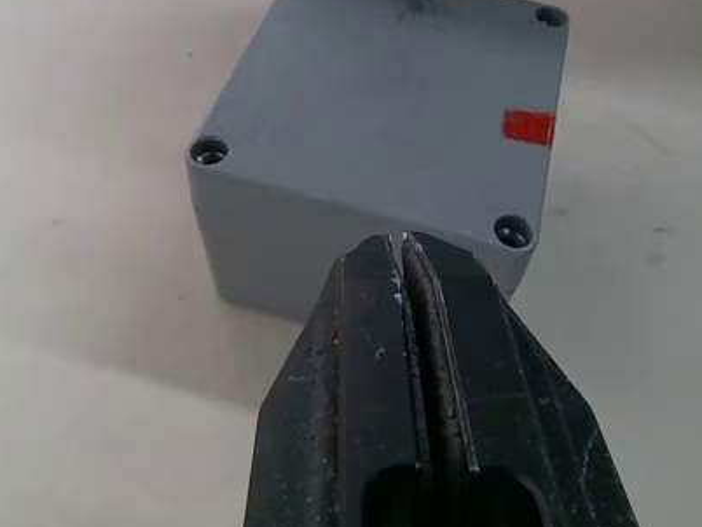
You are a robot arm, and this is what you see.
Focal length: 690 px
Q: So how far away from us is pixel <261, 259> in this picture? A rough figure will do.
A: 16 centimetres
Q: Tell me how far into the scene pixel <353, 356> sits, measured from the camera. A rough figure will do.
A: 7 centimetres
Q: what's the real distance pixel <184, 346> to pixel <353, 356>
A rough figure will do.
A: 12 centimetres
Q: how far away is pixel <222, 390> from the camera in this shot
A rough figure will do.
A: 17 centimetres
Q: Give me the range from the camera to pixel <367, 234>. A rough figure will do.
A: 14 centimetres
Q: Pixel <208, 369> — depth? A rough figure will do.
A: 17 centimetres
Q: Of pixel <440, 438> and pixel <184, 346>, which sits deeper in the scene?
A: pixel <184, 346>
